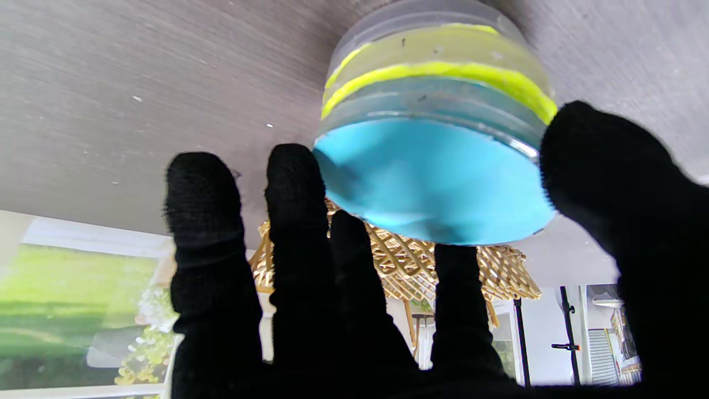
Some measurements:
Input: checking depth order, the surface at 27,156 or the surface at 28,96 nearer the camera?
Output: The surface at 28,96
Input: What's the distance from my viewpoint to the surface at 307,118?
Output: 17.0 centimetres
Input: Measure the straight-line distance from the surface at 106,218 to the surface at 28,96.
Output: 29.1 centimetres
